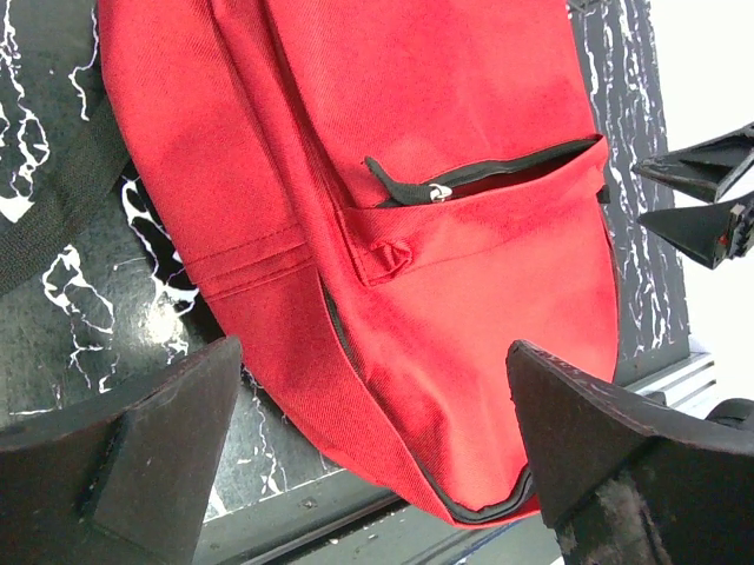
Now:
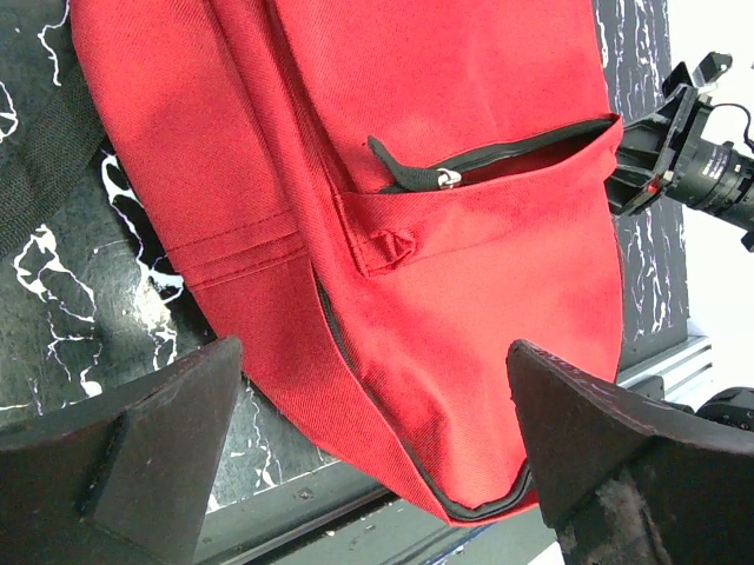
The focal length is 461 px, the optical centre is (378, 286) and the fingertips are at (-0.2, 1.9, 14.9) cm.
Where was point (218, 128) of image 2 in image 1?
[232, 152]
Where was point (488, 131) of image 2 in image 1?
[479, 149]
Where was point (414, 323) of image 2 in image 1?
[414, 329]
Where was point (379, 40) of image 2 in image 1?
[375, 71]
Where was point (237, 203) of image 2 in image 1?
[249, 218]
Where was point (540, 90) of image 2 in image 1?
[528, 113]
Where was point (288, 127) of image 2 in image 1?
[294, 149]
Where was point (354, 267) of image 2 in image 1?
[355, 277]
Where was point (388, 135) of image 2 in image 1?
[383, 155]
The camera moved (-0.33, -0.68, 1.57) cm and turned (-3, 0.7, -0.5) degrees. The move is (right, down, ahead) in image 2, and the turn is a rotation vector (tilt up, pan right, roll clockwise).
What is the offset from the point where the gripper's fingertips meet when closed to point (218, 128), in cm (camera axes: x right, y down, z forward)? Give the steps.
Same point in image 1: (232, 152)
Lens distortion: small
With the camera's turn undone = (232, 152) rotated by (3, -0.7, 0.5) degrees = (225, 123)
Shift in x = 225 - 218 = 7 px, too small to triangulate
Estimated depth ~ 19.4 cm
Right of the camera = (x - centre x) * depth / focal length = (218 - 378) * 19.4 / 461 = -6.7 cm
Down from the camera = (y - centre y) * depth / focal length = (128 - 286) * 19.4 / 461 = -6.6 cm
Offset = (right, down, depth) - fingertips = (-6.7, -6.6, 19.4) - (-0.2, 1.9, 14.9) = (-6.5, -8.5, 4.5) cm
Would closing now pinch that exact spot? no
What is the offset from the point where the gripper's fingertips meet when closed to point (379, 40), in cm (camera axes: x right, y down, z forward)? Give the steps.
Same point in image 1: (375, 71)
Lens distortion: small
With the camera's turn undone = (375, 71) rotated by (3, -0.7, 0.5) degrees = (371, 41)
Shift in x = 371 - 379 = -8 px, too small to triangulate
Estimated depth ~ 19.7 cm
Right of the camera = (x - centre x) * depth / focal length = (379 - 378) * 19.7 / 461 = 0.0 cm
Down from the camera = (y - centre y) * depth / focal length = (40 - 286) * 19.7 / 461 = -10.5 cm
Offset = (right, down, depth) - fingertips = (0.0, -10.5, 19.7) - (-0.2, 1.9, 14.9) = (0.2, -12.4, 4.8) cm
Would closing now pinch that exact spot? no
